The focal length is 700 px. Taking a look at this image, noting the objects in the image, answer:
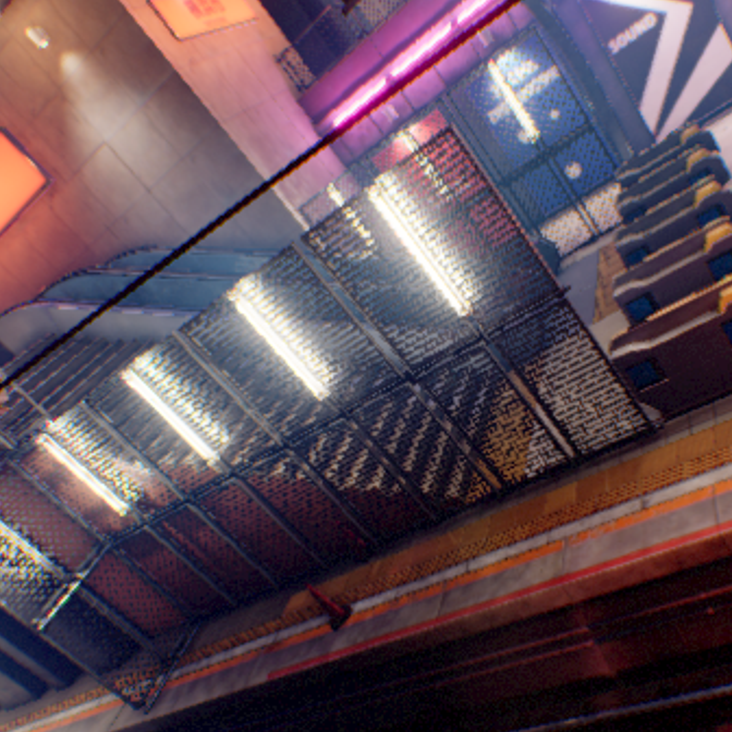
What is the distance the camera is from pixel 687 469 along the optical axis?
8151mm

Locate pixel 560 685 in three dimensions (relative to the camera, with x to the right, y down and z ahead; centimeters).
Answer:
(255, 416, 854)

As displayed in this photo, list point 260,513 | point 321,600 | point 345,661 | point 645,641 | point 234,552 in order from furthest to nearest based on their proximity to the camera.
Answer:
point 234,552 > point 260,513 > point 321,600 > point 345,661 > point 645,641

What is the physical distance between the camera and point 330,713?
10639mm

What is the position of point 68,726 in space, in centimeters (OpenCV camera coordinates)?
(-616, 764, 1510)

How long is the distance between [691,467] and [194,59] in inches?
631

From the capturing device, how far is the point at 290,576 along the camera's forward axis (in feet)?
43.5

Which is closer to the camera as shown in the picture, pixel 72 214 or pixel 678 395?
pixel 678 395

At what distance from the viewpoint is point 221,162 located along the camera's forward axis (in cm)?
1883

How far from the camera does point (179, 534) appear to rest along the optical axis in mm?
13700

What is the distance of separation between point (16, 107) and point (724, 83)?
18387 millimetres

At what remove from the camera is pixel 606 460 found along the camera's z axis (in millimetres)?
9485

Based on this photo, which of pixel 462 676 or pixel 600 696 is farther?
pixel 462 676

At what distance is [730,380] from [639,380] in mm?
1169

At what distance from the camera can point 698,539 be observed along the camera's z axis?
283 inches

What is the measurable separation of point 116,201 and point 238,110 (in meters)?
4.27

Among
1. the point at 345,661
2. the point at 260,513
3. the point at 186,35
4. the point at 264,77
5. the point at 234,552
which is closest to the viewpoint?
the point at 345,661

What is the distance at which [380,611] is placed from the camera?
10434 mm

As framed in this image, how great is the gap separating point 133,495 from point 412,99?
1358 cm

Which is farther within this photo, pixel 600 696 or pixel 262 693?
pixel 262 693

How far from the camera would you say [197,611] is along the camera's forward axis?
587 inches

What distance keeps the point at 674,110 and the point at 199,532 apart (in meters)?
16.0

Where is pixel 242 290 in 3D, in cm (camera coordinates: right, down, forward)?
(-162, -99, 997)
